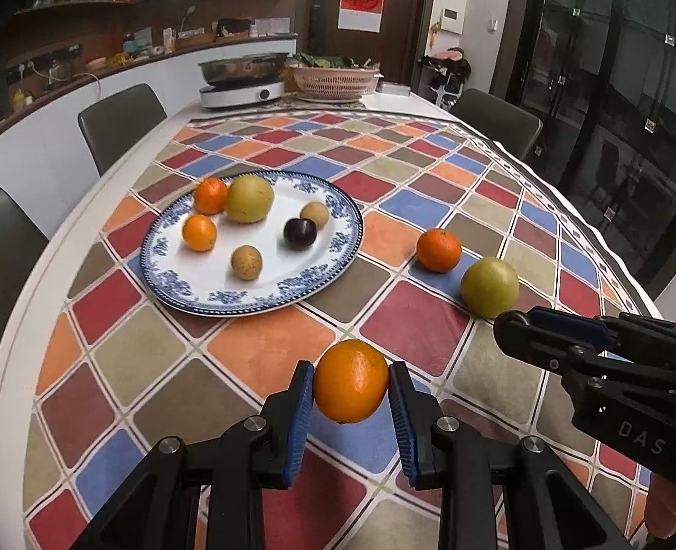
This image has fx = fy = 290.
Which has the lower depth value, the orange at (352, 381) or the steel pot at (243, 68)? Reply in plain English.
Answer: The orange is closer to the camera.
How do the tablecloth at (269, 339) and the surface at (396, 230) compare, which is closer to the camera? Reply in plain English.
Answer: Should be the tablecloth at (269, 339).
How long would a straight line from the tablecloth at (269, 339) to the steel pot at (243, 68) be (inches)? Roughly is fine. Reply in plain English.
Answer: approx 28 in
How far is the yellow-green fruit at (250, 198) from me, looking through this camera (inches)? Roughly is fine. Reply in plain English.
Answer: Close to 10 in.
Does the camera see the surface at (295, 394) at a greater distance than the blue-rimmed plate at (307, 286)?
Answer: no
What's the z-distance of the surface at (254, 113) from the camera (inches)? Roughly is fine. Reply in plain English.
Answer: Approximately 24 in.
